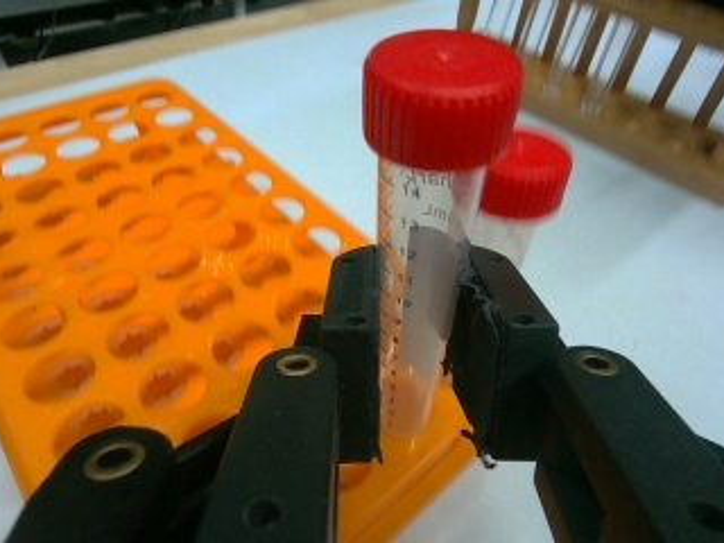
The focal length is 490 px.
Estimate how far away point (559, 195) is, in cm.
9.6
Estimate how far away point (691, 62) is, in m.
0.444
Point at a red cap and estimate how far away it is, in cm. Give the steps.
Pixel: (442, 73)
Edges: (365, 99), (519, 99)
Span in the image = 519 − 365 = 154 px
Real span ≈ 1.6 cm
Distance from the camera = focal length × real span / span in the image = 490 × 1.6 / 154 = 5.1 cm
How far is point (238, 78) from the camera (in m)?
0.368
